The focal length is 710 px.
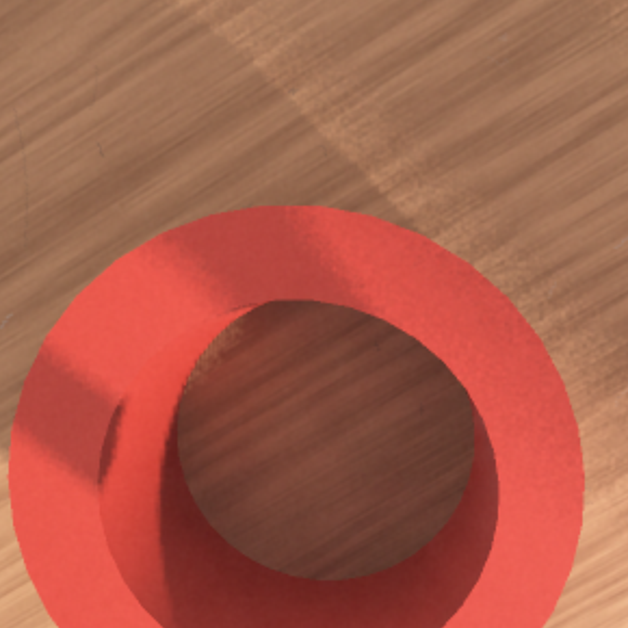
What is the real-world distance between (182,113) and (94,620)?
4.48 inches

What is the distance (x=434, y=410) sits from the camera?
0.584 feet

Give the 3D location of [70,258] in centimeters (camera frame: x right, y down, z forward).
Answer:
(-5.7, -1.2, 18.7)

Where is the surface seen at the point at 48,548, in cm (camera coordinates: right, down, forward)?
(-5.0, 4.5, 14.1)

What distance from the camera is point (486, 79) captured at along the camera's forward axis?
0.564ft

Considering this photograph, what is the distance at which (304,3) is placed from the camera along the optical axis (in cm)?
17.6

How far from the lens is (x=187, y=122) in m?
0.181

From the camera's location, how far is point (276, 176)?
0.179 m

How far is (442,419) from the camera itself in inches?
7.00

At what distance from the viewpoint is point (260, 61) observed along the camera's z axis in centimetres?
17.8

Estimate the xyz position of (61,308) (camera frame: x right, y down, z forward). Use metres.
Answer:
(-0.060, 0.000, 0.188)

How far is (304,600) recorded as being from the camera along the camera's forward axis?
0.564ft

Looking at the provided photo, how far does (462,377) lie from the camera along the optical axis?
0.129 m
